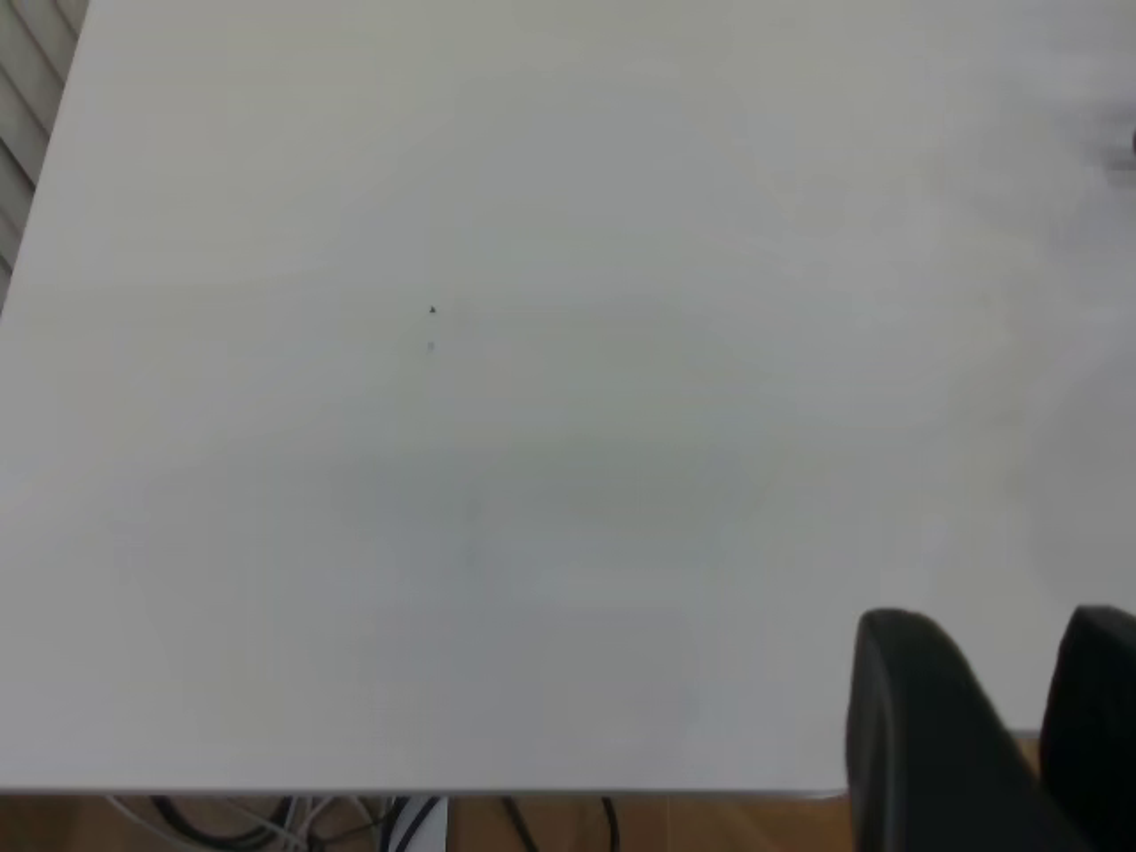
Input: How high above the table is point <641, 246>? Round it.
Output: about 0 inches
